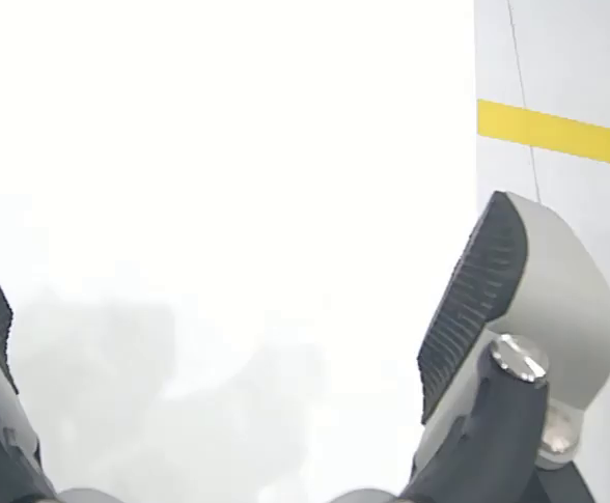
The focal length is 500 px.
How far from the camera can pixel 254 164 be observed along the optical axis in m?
0.262

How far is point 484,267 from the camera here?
0.319ft

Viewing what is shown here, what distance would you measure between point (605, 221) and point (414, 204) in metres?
0.972

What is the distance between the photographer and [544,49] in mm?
1236

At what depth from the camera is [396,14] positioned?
0.320 meters

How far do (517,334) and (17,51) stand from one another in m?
0.278

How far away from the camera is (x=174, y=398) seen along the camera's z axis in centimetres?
22.1

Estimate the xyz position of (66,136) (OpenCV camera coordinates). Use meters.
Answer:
(-0.123, -0.056, 0.240)

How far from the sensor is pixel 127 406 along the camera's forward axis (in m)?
0.215

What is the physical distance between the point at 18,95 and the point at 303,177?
157 mm

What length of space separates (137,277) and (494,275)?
0.580ft

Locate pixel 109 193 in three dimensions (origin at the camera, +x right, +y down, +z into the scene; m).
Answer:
(-0.098, -0.026, 0.238)

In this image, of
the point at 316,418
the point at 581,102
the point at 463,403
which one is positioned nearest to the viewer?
the point at 463,403

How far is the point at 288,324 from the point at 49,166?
0.459ft

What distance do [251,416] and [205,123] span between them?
0.145 meters

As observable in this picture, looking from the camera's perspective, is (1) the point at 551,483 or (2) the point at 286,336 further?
(2) the point at 286,336

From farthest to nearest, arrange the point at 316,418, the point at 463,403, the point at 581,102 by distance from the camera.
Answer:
the point at 581,102
the point at 316,418
the point at 463,403

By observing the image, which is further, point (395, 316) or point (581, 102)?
point (581, 102)

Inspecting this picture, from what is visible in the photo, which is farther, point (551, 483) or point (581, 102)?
point (581, 102)

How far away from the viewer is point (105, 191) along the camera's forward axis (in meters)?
0.237

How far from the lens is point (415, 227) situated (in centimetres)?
27.4

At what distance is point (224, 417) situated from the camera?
0.224 m

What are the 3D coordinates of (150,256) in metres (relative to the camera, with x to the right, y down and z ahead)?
(-0.074, 0.005, 0.235)
